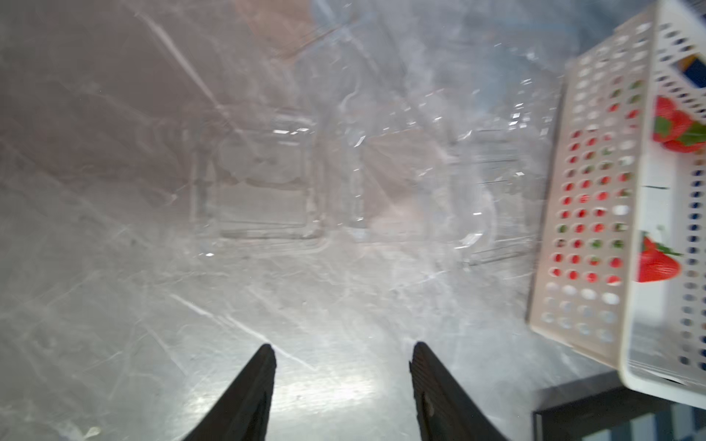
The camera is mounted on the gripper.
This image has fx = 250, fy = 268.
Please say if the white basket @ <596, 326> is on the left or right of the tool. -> The white basket @ <596, 326> lies to the gripper's right.
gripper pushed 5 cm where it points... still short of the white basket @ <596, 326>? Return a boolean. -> true
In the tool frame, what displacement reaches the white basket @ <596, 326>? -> The fingertips will meet the white basket @ <596, 326> after a gripper-frame move of 21.2 cm right, 8.4 cm down and 8.4 cm forward.
